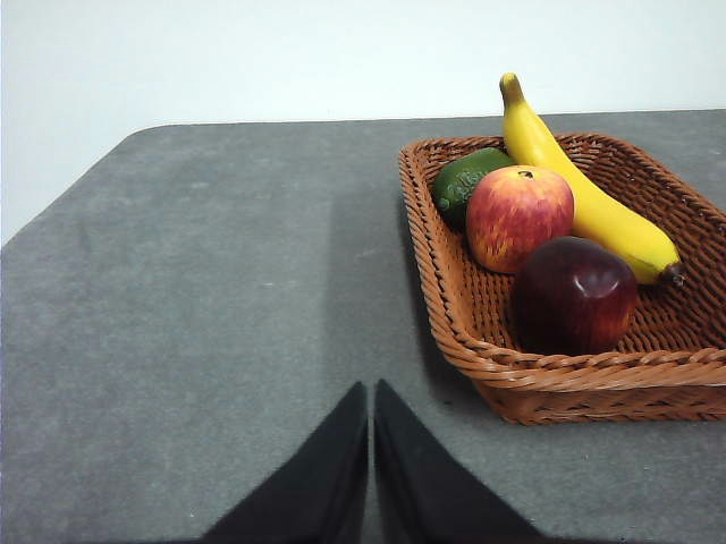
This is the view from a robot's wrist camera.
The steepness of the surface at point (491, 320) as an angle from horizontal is 2°.
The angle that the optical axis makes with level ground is 33°.
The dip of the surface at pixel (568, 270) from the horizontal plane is 38°.
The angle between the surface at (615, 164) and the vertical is 19°.
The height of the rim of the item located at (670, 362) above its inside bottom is 52 mm.
